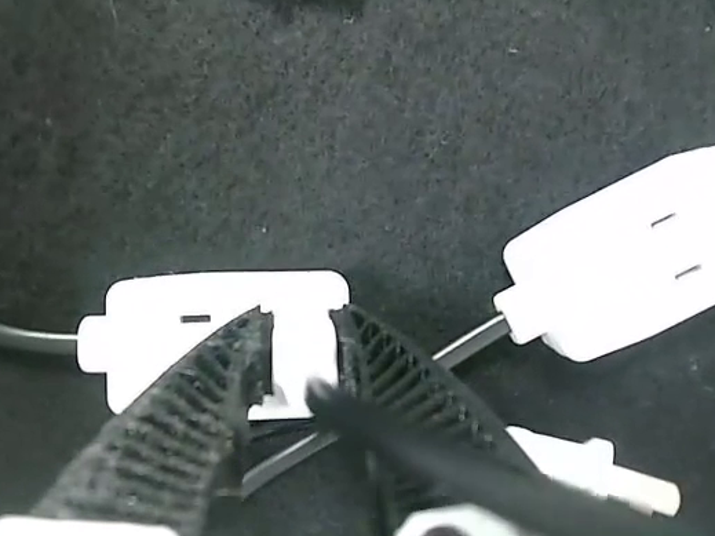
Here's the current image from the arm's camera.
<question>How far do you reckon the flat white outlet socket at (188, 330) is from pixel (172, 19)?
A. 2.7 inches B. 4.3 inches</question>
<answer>A</answer>
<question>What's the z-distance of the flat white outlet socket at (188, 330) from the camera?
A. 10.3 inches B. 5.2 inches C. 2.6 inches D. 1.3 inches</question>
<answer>B</answer>
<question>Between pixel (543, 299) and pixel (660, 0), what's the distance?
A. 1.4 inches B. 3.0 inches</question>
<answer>B</answer>
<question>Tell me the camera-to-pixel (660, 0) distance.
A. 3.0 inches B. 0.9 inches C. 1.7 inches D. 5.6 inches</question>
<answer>D</answer>
